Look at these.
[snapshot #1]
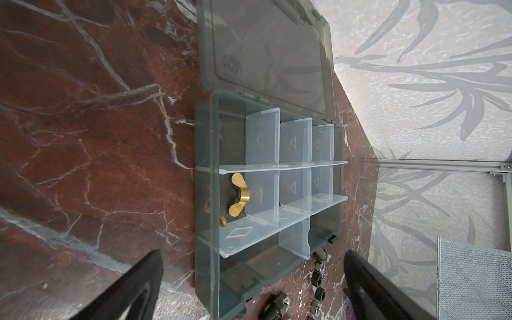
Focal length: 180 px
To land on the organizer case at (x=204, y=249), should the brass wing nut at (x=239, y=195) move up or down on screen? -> Down.
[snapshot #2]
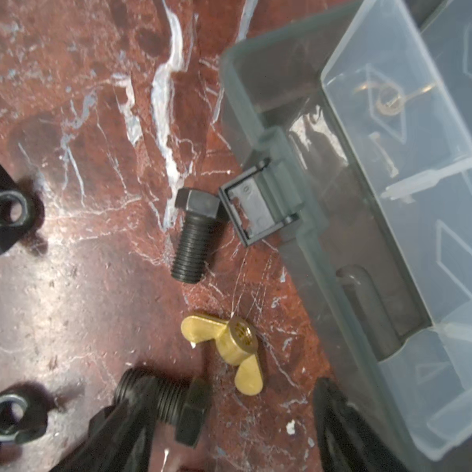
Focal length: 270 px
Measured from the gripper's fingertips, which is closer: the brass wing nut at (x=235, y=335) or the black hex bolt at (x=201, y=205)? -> The brass wing nut.
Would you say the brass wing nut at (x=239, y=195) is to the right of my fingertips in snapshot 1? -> No.
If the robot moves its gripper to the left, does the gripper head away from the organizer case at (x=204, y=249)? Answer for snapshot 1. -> No.
